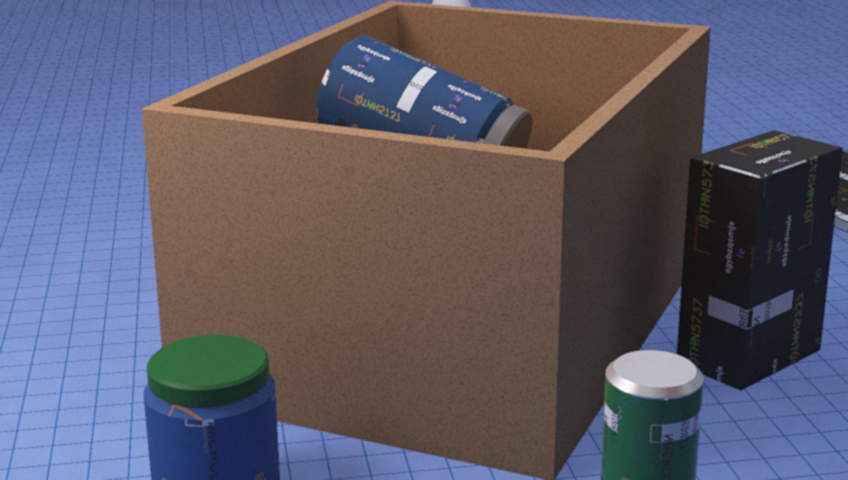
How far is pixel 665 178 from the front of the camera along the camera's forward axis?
1.07 metres

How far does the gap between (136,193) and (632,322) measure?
616 millimetres

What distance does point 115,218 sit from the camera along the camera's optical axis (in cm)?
135.3

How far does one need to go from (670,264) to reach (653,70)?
195 mm

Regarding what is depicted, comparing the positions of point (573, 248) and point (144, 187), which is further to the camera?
point (144, 187)

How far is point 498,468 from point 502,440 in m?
0.02

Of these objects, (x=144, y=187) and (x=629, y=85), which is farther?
(x=144, y=187)

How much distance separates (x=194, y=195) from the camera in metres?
0.92

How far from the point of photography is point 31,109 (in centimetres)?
173.1

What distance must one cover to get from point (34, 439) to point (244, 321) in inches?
6.58

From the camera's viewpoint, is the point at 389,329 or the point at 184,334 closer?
the point at 389,329

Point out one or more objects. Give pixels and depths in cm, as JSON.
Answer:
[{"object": "jar", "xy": [211, 411], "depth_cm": 80.3}]

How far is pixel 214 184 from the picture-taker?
36.00 inches

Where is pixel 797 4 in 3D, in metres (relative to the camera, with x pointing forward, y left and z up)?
(2.323, -0.641, 0.404)

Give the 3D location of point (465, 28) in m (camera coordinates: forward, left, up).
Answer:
(1.223, -0.038, 0.191)

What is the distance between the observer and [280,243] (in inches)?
35.79

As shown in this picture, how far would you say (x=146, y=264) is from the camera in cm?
124.0

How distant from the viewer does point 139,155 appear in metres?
1.55
